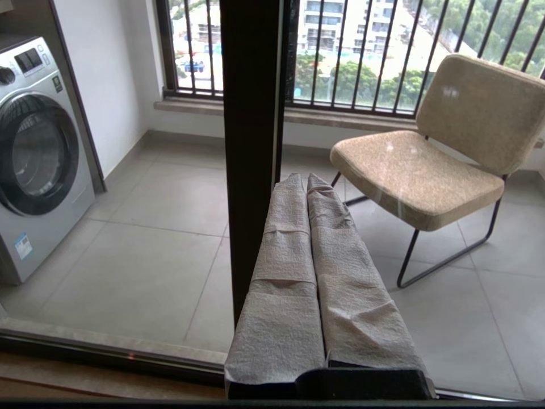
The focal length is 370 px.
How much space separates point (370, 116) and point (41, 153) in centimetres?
167.4

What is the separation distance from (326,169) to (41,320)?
1.54 metres

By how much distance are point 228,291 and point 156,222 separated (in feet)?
1.77

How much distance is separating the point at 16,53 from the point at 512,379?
6.689 ft

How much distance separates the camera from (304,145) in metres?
2.27

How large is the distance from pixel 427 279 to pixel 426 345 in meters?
0.33

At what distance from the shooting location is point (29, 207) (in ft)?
4.55

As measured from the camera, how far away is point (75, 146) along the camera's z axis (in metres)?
1.62

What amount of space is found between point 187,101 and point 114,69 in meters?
0.45

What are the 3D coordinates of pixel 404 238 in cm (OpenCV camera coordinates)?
(62.2, 16.2, 173.6)

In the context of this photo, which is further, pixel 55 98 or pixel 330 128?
pixel 330 128

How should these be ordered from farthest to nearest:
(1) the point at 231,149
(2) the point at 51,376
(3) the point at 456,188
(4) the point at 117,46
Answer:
(4) the point at 117,46
(3) the point at 456,188
(2) the point at 51,376
(1) the point at 231,149

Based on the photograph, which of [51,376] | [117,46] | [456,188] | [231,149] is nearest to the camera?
[231,149]

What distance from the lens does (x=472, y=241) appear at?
1.73m

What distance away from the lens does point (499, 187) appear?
146.0 centimetres

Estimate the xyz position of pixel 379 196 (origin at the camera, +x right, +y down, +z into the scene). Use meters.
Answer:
(0.421, -0.026, 1.450)

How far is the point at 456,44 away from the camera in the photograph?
1.92m

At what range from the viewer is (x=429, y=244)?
1.72m

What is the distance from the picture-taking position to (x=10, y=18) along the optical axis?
4.802 ft

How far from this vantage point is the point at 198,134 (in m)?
2.31

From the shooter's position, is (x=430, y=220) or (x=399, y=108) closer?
(x=430, y=220)

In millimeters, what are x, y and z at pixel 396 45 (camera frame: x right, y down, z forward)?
(659, -840, 1973)

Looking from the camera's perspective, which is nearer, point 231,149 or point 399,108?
point 231,149
